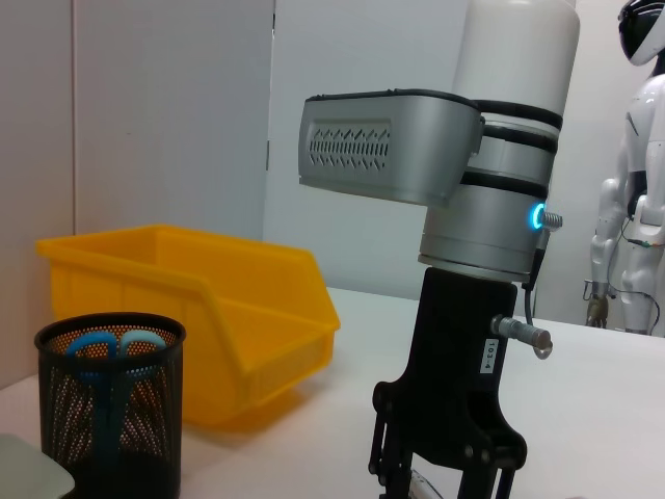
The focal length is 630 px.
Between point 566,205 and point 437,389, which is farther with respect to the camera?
point 566,205

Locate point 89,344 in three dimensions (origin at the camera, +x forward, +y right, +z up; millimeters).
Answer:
(399, -147, -58)

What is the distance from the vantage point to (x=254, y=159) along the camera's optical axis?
0.907 metres

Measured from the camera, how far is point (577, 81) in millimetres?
2444

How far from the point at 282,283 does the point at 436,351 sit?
0.976ft

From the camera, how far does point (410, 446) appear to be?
29.8 cm

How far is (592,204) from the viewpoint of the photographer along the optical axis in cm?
246.8

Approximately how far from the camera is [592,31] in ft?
7.837

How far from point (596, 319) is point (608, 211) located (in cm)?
40.6

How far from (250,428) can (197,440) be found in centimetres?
4.2

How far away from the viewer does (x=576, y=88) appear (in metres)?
2.450

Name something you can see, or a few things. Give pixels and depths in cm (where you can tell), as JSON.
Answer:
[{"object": "white wall", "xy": [178, 105], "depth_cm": 71.4}, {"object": "yellow plastic bin", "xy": [208, 303], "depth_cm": 44.4}, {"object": "black mesh pen holder", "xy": [110, 411]}]

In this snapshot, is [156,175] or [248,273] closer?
[248,273]

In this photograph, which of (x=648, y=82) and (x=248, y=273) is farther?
(x=648, y=82)

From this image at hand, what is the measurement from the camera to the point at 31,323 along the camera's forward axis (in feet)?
1.808

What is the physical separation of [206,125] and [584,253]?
2090 mm

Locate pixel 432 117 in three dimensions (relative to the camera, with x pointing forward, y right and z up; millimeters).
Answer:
(243, 41, 51)

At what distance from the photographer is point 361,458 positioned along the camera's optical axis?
0.453 m
